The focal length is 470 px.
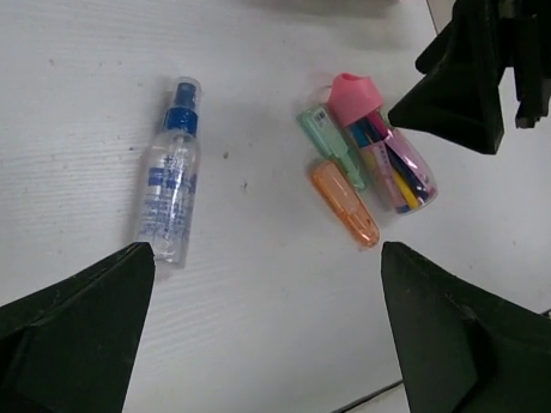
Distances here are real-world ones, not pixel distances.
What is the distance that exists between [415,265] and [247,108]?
0.28 meters

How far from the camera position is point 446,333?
0.295 feet

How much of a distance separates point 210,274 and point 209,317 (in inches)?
1.16

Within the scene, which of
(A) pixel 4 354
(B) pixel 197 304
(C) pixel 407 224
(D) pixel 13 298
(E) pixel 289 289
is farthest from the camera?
(C) pixel 407 224

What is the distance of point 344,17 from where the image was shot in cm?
45.7

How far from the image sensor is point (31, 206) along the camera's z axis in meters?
0.28

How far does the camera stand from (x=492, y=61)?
23.4cm

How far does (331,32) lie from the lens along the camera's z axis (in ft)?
1.45

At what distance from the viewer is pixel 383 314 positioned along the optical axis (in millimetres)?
407

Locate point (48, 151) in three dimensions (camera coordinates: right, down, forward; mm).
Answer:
(-141, -34, 291)

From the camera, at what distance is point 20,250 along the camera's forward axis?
0.27 m

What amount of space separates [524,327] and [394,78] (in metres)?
0.44

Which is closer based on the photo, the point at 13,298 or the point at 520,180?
the point at 13,298

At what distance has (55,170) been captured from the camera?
29.0 cm

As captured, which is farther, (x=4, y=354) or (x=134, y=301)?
(x=134, y=301)

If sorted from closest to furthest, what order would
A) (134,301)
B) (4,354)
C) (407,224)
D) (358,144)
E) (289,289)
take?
(4,354), (134,301), (289,289), (358,144), (407,224)

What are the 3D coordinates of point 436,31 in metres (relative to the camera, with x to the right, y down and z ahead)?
(0.186, -0.202, 0.534)

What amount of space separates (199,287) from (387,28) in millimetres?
341

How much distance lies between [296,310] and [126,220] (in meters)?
0.14

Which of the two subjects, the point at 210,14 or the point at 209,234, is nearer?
the point at 209,234

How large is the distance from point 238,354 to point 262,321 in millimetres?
30

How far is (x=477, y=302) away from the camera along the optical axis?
0.09 meters

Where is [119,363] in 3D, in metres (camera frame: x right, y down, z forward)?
(-0.040, 0.040, 0.121)
